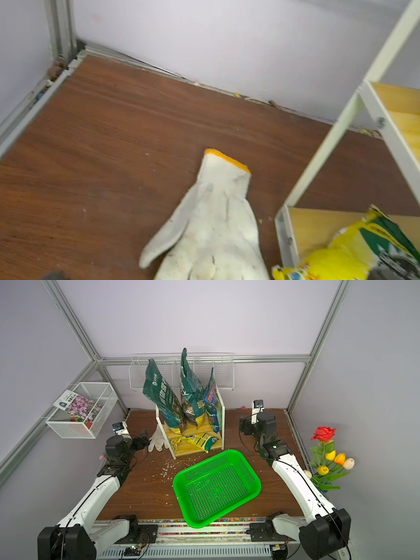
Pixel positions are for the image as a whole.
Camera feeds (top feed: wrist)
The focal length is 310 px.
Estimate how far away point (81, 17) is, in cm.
50.9
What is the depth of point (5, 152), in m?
0.36
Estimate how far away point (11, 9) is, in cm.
40.5
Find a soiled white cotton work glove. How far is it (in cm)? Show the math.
Location: (211, 259)
Edges: (139, 259), (260, 253)
Size in pixels = √((260 - 139)² + (259 - 253)²) = 121 px
True size ≈ 12.5 cm
Depth = focal length × true size / size in pixels = 310 × 12.5 / 121 = 32.0 cm
